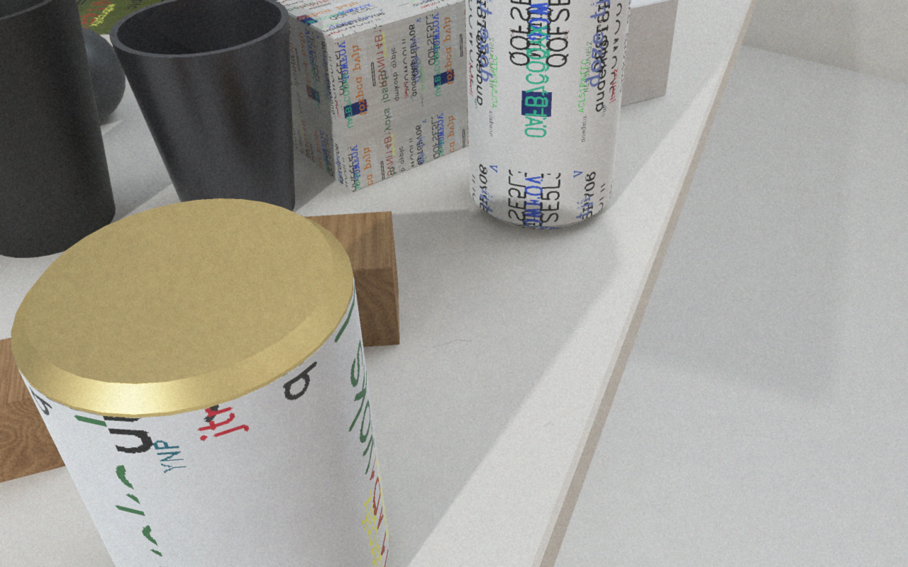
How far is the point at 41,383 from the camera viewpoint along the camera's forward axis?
162mm

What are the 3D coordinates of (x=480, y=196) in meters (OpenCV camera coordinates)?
(0.013, -0.041, 0.389)

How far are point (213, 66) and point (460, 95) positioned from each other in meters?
0.14

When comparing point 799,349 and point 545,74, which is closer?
point 545,74

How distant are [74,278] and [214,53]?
16.7 cm

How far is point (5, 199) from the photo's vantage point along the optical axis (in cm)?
35.8

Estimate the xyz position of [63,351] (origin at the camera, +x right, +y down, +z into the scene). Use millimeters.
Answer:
(-78, 14, 165)

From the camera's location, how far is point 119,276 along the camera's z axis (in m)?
0.18

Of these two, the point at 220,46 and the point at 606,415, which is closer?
the point at 606,415

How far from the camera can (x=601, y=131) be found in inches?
14.13

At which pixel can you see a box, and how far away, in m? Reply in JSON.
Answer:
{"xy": [377, 84], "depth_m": 0.395}

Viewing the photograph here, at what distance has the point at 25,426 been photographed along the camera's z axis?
0.881 feet

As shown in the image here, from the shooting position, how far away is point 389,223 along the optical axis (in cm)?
32.6

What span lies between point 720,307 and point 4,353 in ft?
5.55

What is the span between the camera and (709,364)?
166.3cm

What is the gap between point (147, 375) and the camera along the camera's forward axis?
159 millimetres

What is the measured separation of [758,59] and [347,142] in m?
2.76

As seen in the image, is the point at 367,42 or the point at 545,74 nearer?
the point at 545,74
